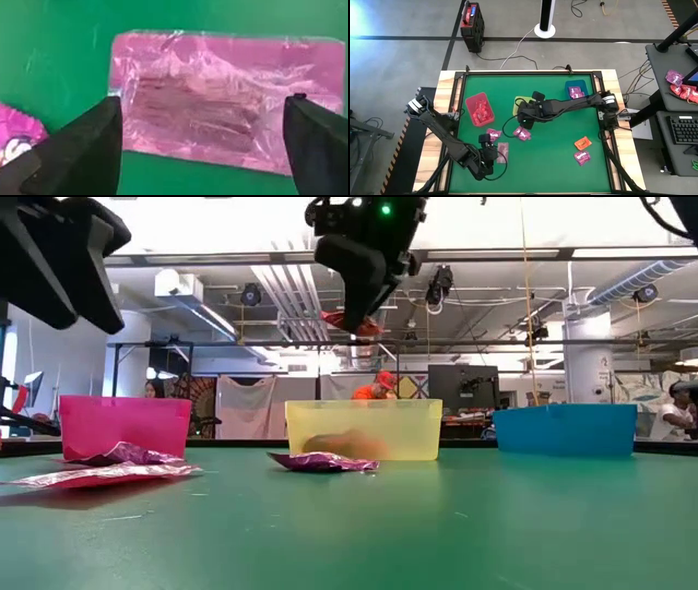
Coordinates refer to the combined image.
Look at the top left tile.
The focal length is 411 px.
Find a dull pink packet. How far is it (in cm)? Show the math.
Location: (229, 100)
Edge pixels: (223, 165), (230, 36)
Size in the image = √((230 - 223)² + (165 - 36)²) = 129 px
True size ≈ 6.1 cm
Distance = focal length · true size / size in the image = 411 · 6.1 / 129 = 19.4 cm
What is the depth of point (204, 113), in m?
0.195
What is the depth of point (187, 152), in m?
0.193
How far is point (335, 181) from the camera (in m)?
0.079
